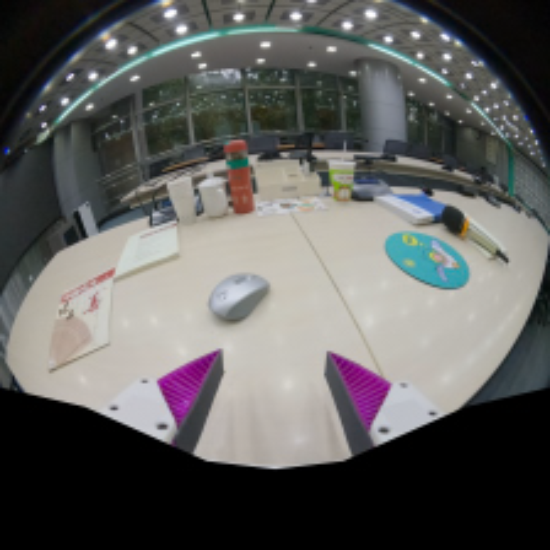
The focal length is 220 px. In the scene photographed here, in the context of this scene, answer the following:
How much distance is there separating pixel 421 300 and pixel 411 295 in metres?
0.020

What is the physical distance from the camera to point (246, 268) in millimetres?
394

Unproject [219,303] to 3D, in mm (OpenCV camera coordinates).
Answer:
(-76, 39, 285)

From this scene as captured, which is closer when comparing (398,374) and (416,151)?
(398,374)

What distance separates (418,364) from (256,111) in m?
5.636

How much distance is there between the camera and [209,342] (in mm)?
266

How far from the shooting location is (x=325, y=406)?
0.186m

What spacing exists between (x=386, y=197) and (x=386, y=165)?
4.954 ft

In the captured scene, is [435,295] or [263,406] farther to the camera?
[435,295]

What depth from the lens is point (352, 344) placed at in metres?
0.244

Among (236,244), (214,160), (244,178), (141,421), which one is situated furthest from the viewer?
(214,160)

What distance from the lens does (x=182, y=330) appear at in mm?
284

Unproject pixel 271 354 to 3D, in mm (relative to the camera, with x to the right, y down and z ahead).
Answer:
(-5, 97, 246)

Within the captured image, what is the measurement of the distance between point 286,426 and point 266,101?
18.947 feet

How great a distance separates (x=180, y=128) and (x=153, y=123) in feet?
2.478

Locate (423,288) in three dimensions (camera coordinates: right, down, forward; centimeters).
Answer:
(25.6, 2.5, 30.6)

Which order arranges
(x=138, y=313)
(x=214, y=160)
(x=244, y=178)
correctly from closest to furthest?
(x=138, y=313), (x=244, y=178), (x=214, y=160)

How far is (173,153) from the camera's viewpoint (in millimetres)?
4064

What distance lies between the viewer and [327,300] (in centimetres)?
31.1

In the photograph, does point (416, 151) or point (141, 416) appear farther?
point (416, 151)

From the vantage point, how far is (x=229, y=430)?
0.556 feet

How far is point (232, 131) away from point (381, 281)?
17.516ft

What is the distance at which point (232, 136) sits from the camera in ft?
14.126
